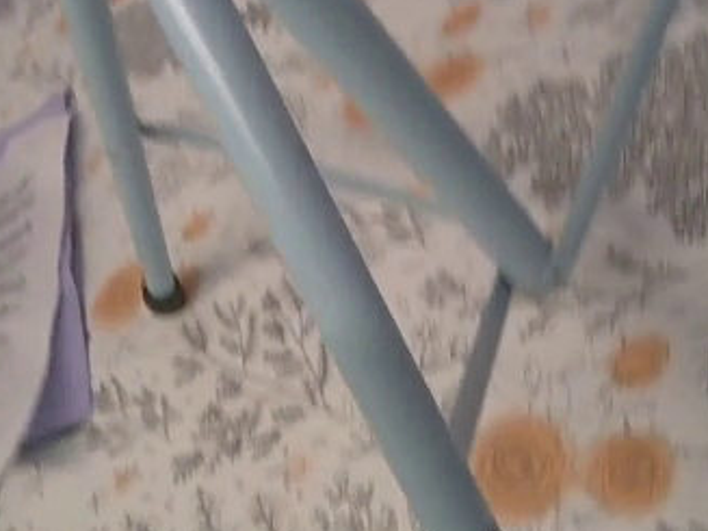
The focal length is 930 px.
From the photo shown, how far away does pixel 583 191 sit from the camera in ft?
1.147

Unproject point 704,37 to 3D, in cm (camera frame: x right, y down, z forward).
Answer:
(14.4, -9.3, 37.0)

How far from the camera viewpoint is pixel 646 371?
0.311 m

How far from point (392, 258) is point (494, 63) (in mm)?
108

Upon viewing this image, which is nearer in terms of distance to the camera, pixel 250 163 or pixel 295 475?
pixel 250 163

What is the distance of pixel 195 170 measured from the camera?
52.3 centimetres

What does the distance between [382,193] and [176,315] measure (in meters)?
0.122

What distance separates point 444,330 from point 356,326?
0.209 m

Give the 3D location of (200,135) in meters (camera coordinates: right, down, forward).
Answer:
(-0.088, -0.075, 0.540)

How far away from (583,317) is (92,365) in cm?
26.5

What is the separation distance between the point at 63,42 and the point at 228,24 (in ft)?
1.991

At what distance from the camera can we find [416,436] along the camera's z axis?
0.541 feet

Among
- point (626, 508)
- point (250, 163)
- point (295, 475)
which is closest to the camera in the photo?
point (250, 163)

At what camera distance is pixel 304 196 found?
16.0 centimetres

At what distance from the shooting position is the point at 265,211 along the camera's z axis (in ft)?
0.532

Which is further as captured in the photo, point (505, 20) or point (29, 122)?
point (29, 122)

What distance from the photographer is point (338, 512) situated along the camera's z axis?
352 millimetres

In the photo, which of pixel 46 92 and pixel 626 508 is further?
pixel 46 92

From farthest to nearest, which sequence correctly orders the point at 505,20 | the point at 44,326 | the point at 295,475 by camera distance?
the point at 44,326, the point at 505,20, the point at 295,475

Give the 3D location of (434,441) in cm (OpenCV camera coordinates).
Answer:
(1.4, 3.1, 16.6)

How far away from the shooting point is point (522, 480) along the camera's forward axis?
317 millimetres

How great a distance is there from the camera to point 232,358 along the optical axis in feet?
1.406

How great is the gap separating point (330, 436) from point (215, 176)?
7.49 inches
